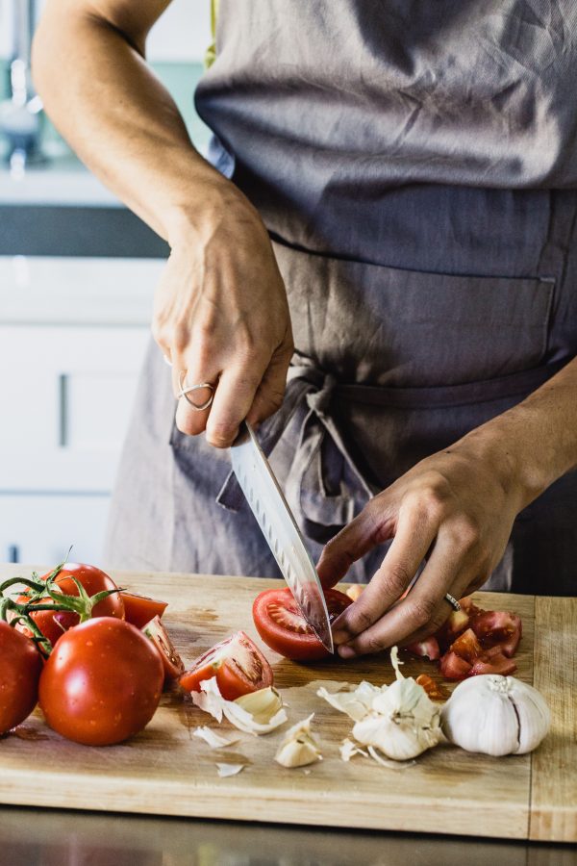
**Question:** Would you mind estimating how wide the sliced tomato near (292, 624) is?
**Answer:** 5.3 cm

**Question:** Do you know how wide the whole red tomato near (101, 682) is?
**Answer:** 7.5 cm

